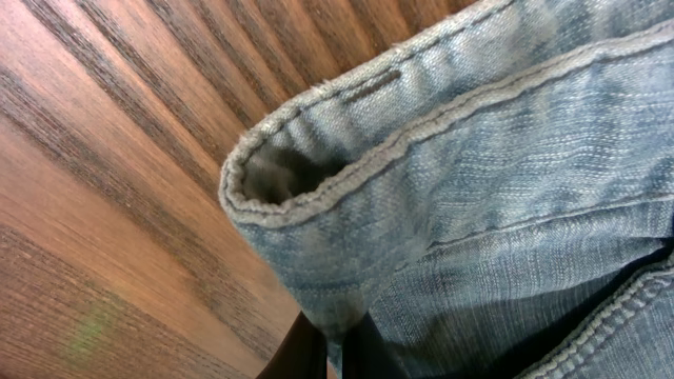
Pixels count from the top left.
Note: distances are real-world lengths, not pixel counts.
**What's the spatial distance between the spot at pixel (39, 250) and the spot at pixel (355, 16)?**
9.7 cm

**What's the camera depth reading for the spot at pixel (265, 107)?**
7.1 cm

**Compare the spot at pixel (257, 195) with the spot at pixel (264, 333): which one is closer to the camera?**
the spot at pixel (257, 195)

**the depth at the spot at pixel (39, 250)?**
8.8 cm

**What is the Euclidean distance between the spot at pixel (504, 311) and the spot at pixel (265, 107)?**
9.2 cm

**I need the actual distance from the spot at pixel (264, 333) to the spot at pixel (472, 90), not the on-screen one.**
9.4 cm

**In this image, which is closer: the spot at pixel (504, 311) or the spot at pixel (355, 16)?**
the spot at pixel (355, 16)

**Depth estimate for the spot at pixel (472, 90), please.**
6.9 cm

